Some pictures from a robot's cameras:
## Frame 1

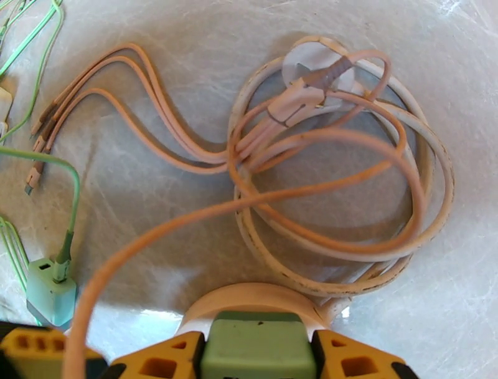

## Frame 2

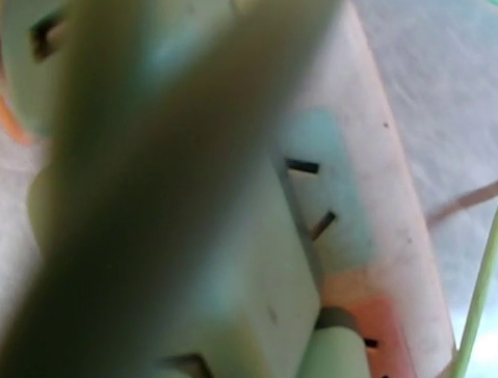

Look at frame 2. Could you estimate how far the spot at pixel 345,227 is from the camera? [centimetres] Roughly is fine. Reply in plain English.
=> The z-distance from the camera to the spot at pixel 345,227 is 9 centimetres.
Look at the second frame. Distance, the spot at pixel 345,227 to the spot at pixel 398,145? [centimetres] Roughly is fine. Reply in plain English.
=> From the spot at pixel 345,227 to the spot at pixel 398,145 it is 2 centimetres.
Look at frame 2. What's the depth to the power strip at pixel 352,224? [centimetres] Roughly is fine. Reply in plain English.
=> The camera is separated from the power strip at pixel 352,224 by 9 centimetres.
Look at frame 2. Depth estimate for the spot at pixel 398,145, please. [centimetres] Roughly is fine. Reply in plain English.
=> The spot at pixel 398,145 is at a depth of 9 centimetres.
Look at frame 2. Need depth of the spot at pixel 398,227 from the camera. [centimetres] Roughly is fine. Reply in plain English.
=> The spot at pixel 398,227 appears at a camera distance of 9 centimetres.
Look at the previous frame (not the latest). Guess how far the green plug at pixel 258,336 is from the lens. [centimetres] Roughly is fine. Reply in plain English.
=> Seen from the camera, the green plug at pixel 258,336 lies at a depth of 9 centimetres.
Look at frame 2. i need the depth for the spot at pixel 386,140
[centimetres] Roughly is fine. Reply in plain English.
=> The spot at pixel 386,140 sits 9 centimetres from the camera.
